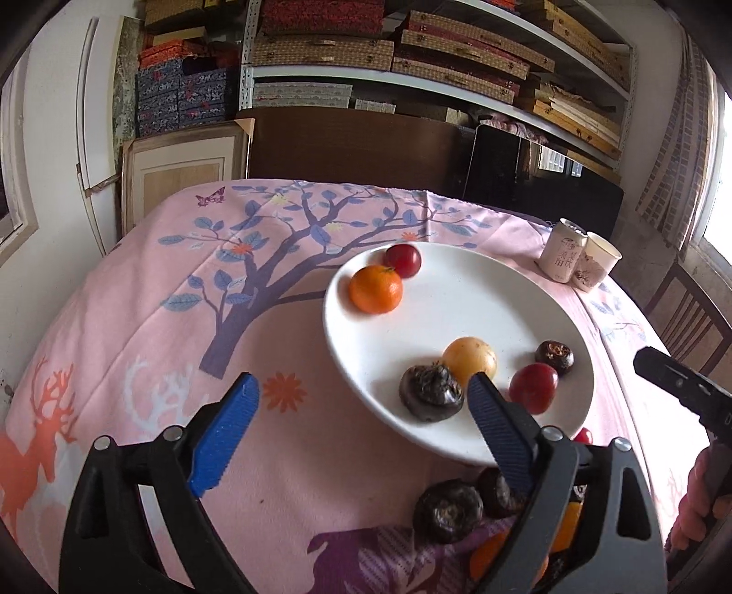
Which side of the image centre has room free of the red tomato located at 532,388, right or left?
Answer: Left
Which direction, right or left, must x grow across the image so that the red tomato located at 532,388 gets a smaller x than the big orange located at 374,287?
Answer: Left
